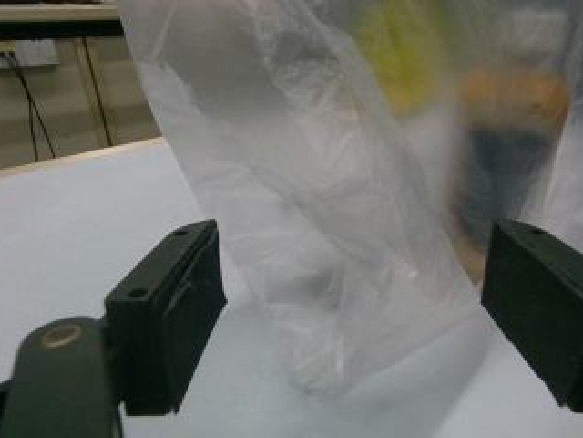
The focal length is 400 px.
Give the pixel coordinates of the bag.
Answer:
[357,183]

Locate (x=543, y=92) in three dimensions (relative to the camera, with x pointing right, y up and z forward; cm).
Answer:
(12.9, 6.5, 19.4)

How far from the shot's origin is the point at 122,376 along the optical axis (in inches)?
2.77

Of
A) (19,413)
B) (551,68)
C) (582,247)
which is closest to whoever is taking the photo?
(19,413)

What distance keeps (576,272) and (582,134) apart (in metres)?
0.26

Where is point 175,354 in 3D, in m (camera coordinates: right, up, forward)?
(-0.021, -0.025, 0.074)

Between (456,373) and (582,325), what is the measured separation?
155 millimetres

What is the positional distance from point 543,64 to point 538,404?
16.9cm

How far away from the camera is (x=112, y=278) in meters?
0.28

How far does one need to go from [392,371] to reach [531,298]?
0.457 ft

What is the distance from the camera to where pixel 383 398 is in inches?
7.60

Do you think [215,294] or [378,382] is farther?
[378,382]

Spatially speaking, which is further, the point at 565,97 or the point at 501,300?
the point at 565,97

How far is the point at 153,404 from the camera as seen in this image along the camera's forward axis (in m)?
0.07

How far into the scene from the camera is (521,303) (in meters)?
0.09

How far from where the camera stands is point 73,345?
0.205ft

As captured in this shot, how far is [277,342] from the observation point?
0.22m

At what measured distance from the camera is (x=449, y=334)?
0.736 feet
